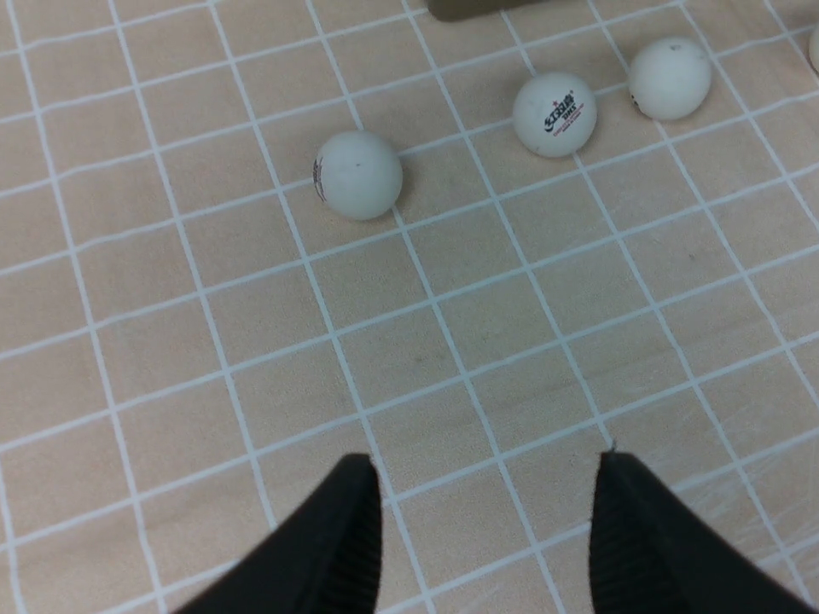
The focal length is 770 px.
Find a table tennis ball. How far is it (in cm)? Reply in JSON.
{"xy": [555, 112], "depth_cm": 35.2}
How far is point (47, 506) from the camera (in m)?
0.311
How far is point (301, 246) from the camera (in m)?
0.359
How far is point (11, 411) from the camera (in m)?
0.323
